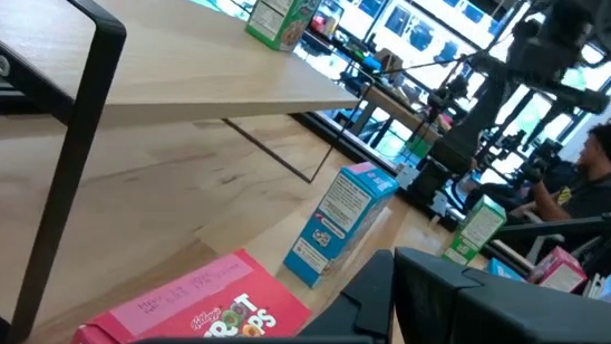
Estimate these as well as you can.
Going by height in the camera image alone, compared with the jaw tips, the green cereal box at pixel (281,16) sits higher.
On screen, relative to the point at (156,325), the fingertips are higher.
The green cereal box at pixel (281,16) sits 15.9 inches from the gripper's fingertips.
